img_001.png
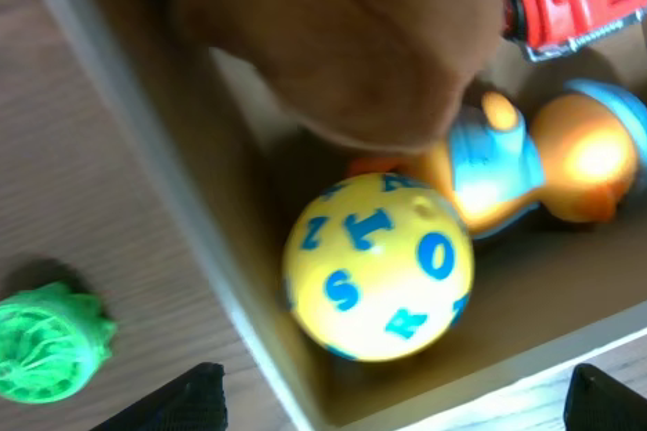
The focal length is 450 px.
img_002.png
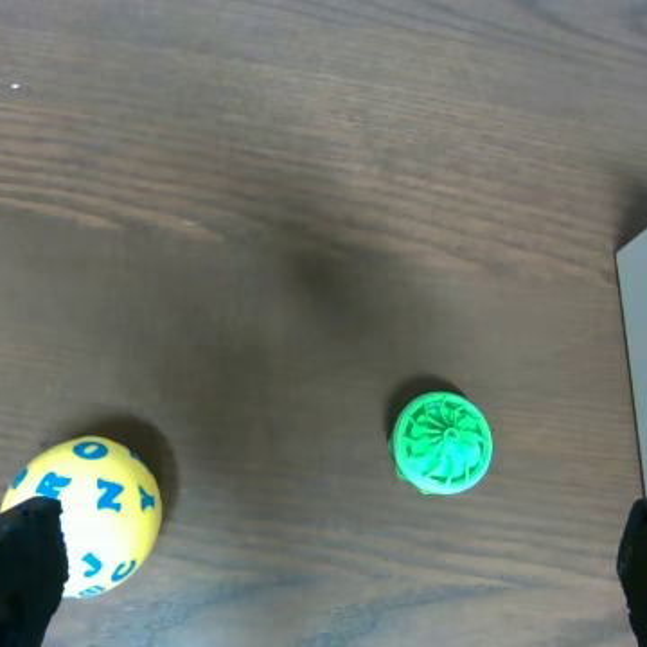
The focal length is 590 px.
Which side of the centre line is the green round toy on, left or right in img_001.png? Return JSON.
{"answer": "left"}
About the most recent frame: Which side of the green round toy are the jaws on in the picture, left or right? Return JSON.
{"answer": "left"}
